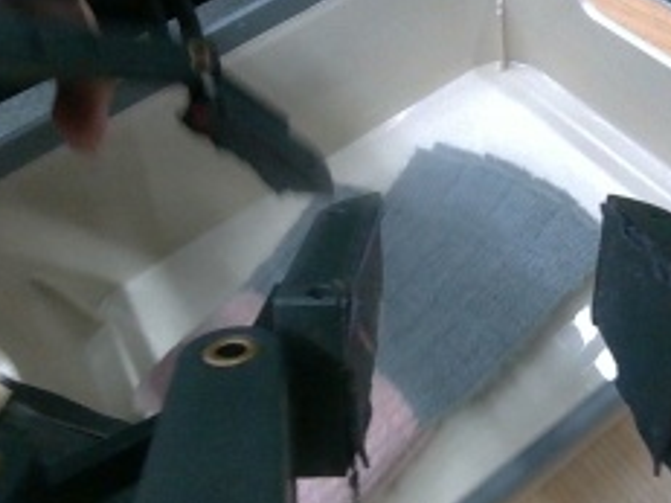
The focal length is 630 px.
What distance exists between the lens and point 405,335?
0.720ft

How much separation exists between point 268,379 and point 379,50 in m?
0.24

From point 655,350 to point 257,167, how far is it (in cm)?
12.2

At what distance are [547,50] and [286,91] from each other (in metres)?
0.12

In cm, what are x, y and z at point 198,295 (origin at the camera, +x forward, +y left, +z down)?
(28.5, 5.7, 1.8)

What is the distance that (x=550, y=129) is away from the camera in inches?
11.11

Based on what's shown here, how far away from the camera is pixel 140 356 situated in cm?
27.6

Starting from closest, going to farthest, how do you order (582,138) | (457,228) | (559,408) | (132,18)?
(132,18) → (559,408) → (457,228) → (582,138)

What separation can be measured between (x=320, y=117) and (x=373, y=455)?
0.15 metres

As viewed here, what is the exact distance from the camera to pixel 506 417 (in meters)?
0.22

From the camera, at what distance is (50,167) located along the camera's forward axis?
0.803 ft

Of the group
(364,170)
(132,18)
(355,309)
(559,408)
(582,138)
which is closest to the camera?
(355,309)

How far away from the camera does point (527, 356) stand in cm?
22.8

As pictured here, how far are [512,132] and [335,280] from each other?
0.764 feet

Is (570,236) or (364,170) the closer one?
(570,236)

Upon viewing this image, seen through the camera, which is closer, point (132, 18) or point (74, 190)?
point (132, 18)

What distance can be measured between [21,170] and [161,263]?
0.244 feet

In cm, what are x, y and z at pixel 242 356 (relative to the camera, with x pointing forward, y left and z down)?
(7.4, 1.0, 1.2)

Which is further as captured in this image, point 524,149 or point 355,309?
point 524,149

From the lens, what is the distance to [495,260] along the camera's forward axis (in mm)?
228

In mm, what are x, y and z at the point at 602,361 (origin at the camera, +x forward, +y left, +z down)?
(221, -98, 41)

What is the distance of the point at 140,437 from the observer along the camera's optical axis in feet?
0.24

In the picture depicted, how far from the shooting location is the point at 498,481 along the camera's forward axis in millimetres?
133
